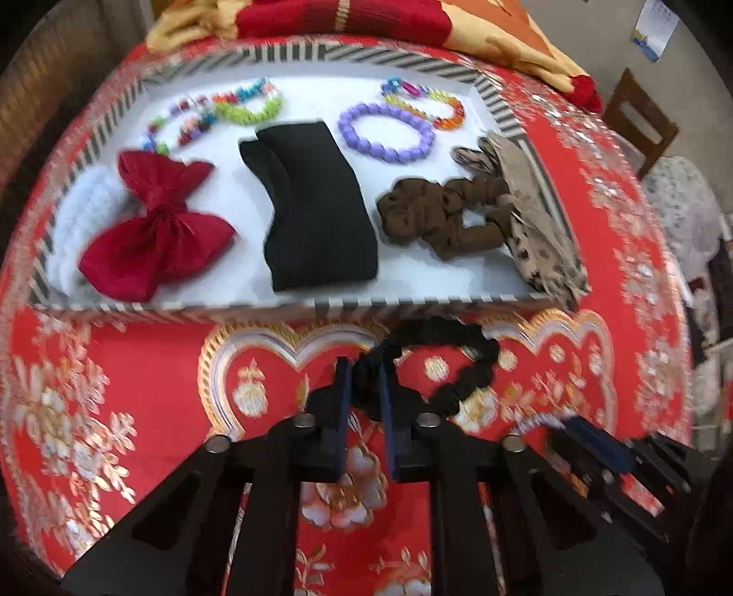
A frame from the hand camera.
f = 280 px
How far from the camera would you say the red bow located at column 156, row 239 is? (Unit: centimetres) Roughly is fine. approx. 11 centimetres
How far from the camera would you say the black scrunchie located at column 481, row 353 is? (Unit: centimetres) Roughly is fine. approx. 14 centimetres
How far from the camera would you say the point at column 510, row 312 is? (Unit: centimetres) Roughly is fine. approx. 15 centimetres
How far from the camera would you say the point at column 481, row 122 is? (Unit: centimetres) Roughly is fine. approx. 20 centimetres
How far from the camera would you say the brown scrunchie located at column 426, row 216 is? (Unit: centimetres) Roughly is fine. approx. 13 centimetres
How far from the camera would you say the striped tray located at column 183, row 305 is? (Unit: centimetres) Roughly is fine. approx. 9 centimetres
